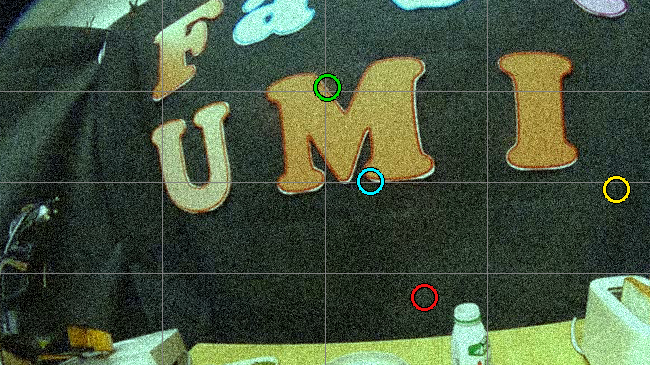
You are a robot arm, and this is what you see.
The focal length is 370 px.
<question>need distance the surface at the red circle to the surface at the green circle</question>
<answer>About 59.2 cm.</answer>
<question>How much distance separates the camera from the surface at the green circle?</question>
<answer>About 79.2 cm.</answer>
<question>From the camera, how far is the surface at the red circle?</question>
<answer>About 75.2 cm.</answer>
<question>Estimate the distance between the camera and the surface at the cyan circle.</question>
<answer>About 77.4 cm.</answer>
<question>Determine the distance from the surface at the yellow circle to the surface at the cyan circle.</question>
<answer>About 55.1 cm.</answer>
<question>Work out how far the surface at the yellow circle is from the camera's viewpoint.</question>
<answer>About 58.4 cm.</answer>
